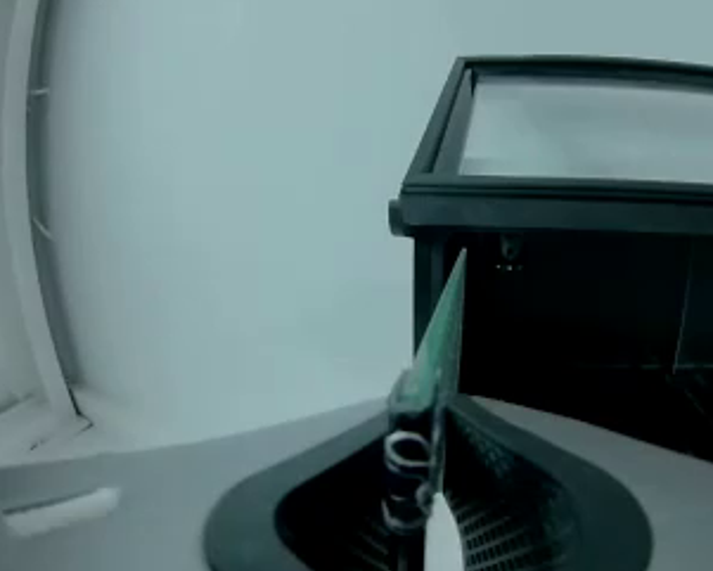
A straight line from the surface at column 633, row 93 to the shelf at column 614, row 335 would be 43.7 cm long.
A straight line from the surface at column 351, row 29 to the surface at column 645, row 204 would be 70.6 cm long.
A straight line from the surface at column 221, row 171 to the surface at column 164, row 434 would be 105.4 cm long.
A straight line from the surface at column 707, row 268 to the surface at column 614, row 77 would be 39.5 cm long.
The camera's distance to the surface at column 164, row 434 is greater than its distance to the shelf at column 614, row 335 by 79.8 cm.
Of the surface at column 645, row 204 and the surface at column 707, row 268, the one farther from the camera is the surface at column 707, row 268.
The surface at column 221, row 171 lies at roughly 90.1 cm from the camera.
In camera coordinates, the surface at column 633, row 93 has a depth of 38.7 cm.
